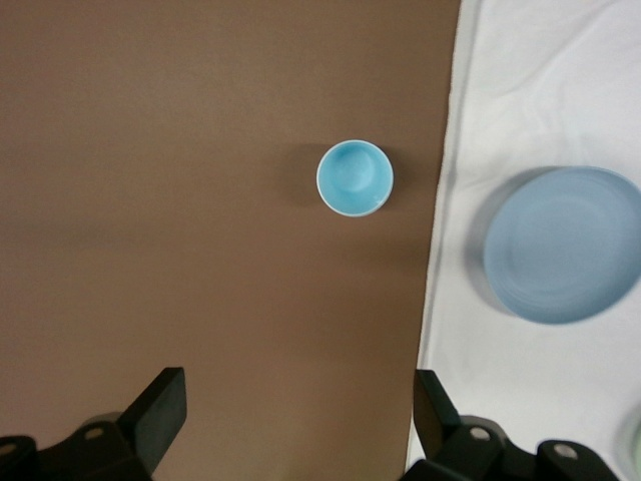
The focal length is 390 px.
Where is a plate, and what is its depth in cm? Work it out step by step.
Location: (562, 250)
Edges: (562, 168), (562, 323)
Span in the image = 323 - 168 = 155 px
Real span ≈ 19.6 cm
Distance from the camera = focal length × real span / span in the image = 390 × 19.6 / 155 = 49.3 cm
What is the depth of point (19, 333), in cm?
54.7
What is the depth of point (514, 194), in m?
0.461
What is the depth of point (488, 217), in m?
0.477
